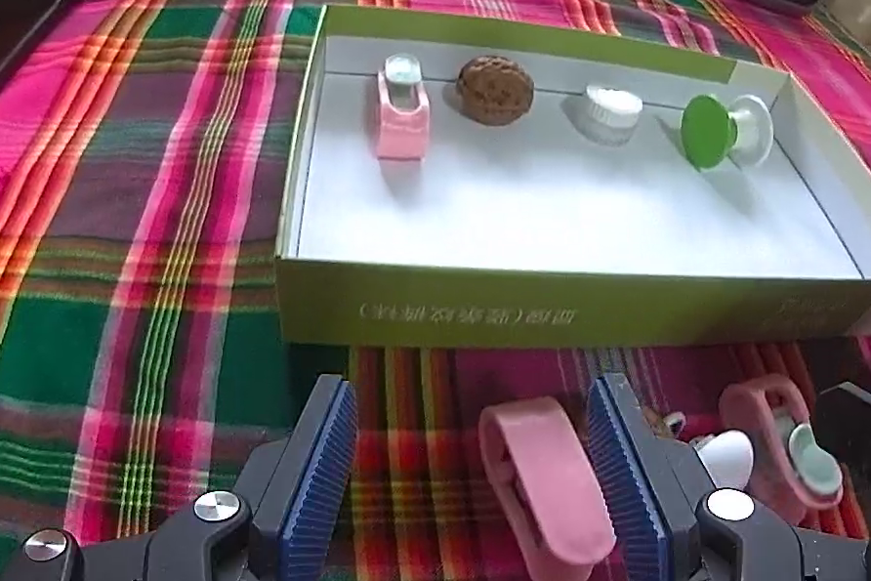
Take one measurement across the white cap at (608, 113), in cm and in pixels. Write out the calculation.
True span ≈ 2.6 cm
Opposite edges: (582, 100), (635, 127)
Span in the image = √((635 − 582)² + (127 − 100)²) = 59 px
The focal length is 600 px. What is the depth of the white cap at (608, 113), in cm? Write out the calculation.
Distance = focal length × true span / span in the image = 600 × 2.6 / 59 = 26.4 cm
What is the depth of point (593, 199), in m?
0.231
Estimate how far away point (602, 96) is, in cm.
25.0
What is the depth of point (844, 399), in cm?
12.7
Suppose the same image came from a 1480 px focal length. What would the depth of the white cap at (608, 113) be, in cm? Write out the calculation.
Distance = focal length × true span / span in the image = 1480 × 2.6 / 59 = 65.2 cm
